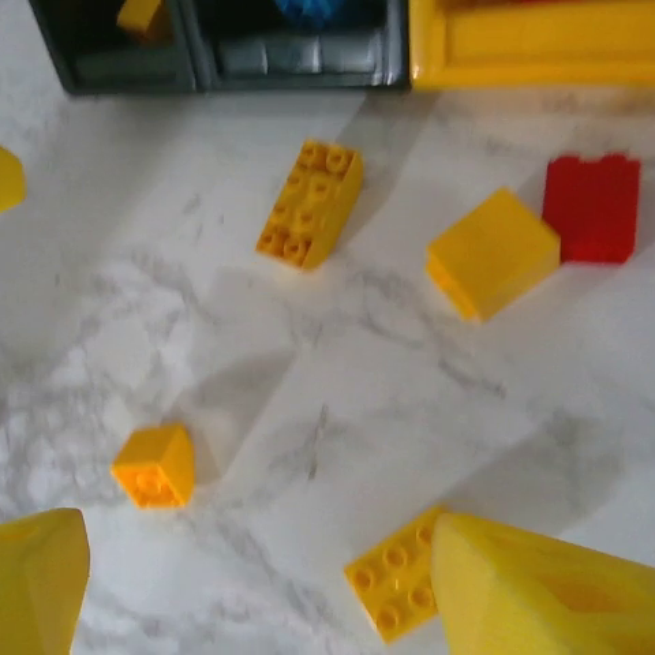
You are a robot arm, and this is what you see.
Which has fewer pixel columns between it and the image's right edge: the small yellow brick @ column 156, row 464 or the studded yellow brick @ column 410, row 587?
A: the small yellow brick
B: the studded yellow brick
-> B
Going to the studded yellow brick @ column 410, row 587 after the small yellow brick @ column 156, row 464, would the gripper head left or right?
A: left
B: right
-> B
